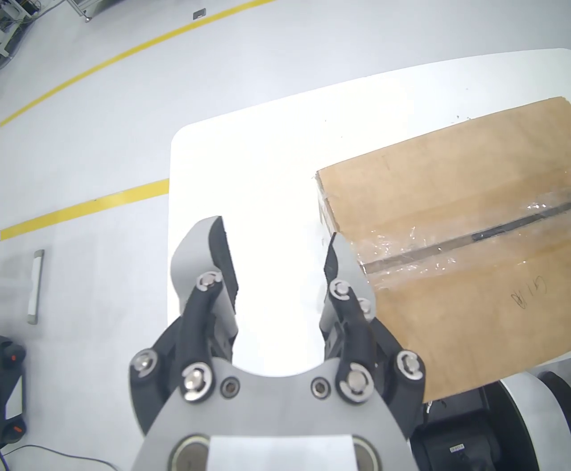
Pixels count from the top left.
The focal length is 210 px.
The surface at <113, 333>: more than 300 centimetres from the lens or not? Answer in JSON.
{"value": false}
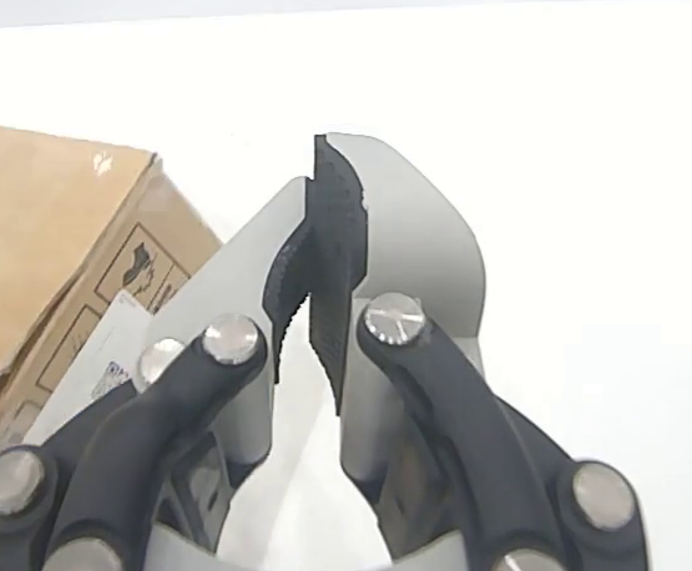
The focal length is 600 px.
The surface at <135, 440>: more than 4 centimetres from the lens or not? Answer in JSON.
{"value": true}
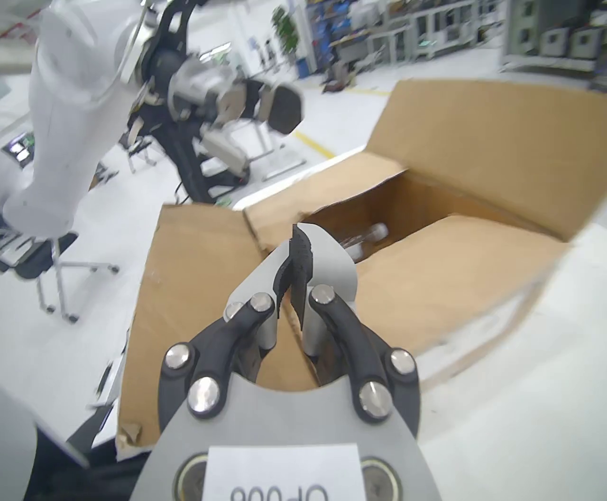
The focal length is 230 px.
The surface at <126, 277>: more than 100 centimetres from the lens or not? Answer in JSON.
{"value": true}
